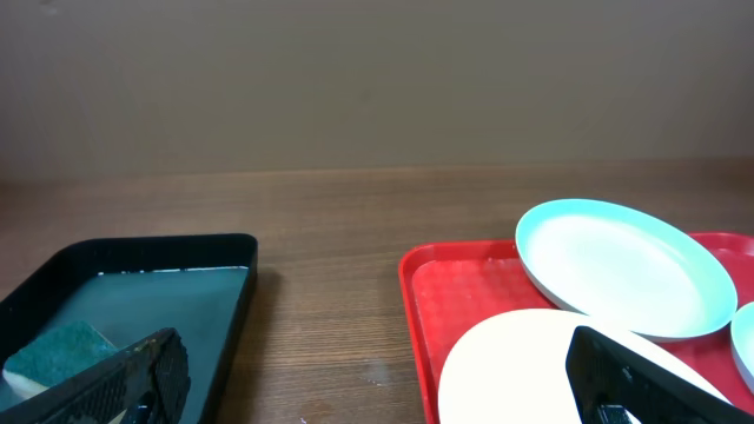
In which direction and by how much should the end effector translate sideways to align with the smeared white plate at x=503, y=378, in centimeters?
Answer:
9.2 centimeters right
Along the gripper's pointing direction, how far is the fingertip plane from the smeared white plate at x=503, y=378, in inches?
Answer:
about 4.9 inches
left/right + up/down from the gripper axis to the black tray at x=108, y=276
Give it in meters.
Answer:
0.268 meters left and 0.150 meters down
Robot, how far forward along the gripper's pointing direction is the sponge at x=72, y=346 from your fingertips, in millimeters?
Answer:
about 126 millimeters
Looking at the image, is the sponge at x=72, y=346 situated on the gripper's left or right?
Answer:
left
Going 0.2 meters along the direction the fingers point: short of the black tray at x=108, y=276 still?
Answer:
yes
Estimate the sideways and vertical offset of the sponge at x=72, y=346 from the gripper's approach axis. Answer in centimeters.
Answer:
21.4 centimeters left and 12.9 centimeters down
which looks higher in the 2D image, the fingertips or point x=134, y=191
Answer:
point x=134, y=191
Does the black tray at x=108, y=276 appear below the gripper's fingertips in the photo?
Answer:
no
